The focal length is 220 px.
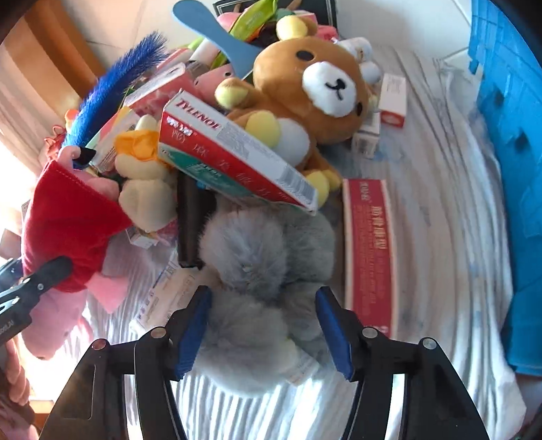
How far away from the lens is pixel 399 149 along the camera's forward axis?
0.214 meters

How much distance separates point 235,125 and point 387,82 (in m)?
0.301

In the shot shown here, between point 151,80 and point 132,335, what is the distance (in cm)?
30.9

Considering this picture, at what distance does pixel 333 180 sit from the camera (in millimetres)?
182

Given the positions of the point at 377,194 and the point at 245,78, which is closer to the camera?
the point at 377,194

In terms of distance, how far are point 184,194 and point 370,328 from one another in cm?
15.1

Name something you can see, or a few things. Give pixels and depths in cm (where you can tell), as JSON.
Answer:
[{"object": "brown bear plush", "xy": [313, 96], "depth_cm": 14.1}, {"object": "grey fluffy plush", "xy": [264, 261], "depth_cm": 11.7}, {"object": "long red box", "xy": [369, 254], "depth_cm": 15.3}, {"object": "blue crate", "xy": [513, 135]}, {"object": "red Tylenol box", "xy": [233, 152], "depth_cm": 10.9}]

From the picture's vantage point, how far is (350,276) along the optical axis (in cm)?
14.9

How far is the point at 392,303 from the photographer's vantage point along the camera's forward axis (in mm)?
133

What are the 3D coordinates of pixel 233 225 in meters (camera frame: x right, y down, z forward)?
(-0.021, 0.003, 0.120)

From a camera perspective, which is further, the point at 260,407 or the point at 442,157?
the point at 442,157

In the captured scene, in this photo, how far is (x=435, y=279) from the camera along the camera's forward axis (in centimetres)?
14.4

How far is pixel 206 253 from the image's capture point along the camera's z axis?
12.1cm

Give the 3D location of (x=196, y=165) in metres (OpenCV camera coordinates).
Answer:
(-0.047, -0.035, 0.128)

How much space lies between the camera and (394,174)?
20.1cm

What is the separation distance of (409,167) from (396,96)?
0.126 m

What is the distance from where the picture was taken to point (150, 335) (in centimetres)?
6.5

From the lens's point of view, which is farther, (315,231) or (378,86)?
(378,86)
